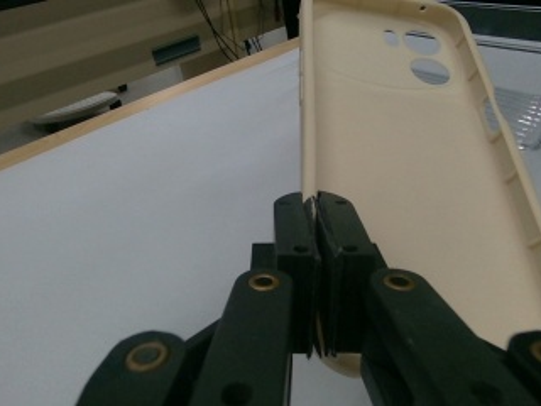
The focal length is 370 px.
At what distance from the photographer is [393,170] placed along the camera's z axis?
0.15 meters

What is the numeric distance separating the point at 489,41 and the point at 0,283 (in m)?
0.37

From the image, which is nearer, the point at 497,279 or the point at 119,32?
the point at 497,279

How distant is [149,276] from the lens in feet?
0.74

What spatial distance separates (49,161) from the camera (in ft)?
1.19

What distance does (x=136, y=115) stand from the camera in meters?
0.42

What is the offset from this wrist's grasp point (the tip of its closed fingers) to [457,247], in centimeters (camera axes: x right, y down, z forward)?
(5.4, 0.8, 1.2)

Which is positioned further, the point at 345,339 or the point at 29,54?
the point at 29,54

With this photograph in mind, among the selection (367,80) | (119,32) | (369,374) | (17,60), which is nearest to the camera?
(369,374)

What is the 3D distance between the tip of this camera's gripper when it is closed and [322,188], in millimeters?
26

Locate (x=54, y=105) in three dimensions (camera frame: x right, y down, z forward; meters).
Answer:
(-0.763, -0.344, 1.297)

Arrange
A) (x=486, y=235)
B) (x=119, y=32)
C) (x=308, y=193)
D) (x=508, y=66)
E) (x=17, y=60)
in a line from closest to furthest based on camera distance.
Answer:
(x=308, y=193)
(x=486, y=235)
(x=508, y=66)
(x=17, y=60)
(x=119, y=32)

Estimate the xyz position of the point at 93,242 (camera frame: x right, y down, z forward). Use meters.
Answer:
(-0.125, 0.028, 0.259)

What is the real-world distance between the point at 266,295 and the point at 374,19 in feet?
0.58

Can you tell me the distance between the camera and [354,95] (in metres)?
0.17

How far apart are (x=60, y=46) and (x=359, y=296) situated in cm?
146.2

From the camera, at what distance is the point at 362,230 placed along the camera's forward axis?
0.276ft

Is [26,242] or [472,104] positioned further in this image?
[26,242]

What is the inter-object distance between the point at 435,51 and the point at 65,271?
257mm

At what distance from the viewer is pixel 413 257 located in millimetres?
120

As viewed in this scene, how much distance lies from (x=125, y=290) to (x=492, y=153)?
0.21 meters

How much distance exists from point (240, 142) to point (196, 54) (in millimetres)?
1364

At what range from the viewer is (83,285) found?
22.9 cm

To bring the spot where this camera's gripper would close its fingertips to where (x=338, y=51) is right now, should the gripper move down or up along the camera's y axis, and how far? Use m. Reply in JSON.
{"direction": "up", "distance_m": 0.082}

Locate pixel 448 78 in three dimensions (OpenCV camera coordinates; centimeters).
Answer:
(8.9, -6.2, 18.2)

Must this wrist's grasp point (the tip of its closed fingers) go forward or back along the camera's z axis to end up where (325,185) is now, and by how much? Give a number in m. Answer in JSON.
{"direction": "forward", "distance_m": 0.022}

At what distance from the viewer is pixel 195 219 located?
10.40 inches
